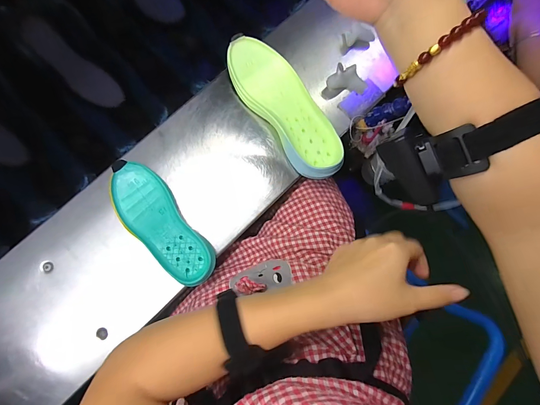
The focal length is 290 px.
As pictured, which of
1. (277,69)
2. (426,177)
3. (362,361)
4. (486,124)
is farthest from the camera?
(277,69)

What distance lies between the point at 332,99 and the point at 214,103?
219 mm

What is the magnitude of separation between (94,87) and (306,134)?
1.311 feet

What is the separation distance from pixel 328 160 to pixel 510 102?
29.8 centimetres

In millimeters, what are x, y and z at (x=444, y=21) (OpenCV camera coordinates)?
(117, -122, 201)

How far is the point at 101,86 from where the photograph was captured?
0.519 m

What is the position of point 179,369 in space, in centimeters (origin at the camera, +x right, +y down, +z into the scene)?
(-7.4, 13.4, 23.0)

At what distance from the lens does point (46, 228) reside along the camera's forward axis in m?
0.444

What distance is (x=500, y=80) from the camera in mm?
203

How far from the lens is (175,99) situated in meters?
0.553

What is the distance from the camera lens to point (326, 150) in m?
0.495

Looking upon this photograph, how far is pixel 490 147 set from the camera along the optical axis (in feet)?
0.683

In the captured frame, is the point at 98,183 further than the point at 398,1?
Yes

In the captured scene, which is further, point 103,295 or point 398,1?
point 103,295

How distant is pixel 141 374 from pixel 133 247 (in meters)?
0.294

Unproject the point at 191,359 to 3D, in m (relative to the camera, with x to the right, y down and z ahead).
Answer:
(-0.065, 0.128, 0.234)

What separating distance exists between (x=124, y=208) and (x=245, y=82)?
0.296m

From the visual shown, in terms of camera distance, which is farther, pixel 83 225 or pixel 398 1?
pixel 83 225

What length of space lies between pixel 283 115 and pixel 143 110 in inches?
10.95

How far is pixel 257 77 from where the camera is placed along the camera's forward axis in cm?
50.1

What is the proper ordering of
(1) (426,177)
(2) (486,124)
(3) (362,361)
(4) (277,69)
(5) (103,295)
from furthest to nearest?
1. (4) (277,69)
2. (5) (103,295)
3. (3) (362,361)
4. (1) (426,177)
5. (2) (486,124)

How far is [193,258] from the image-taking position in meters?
0.447

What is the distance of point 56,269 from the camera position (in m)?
0.443
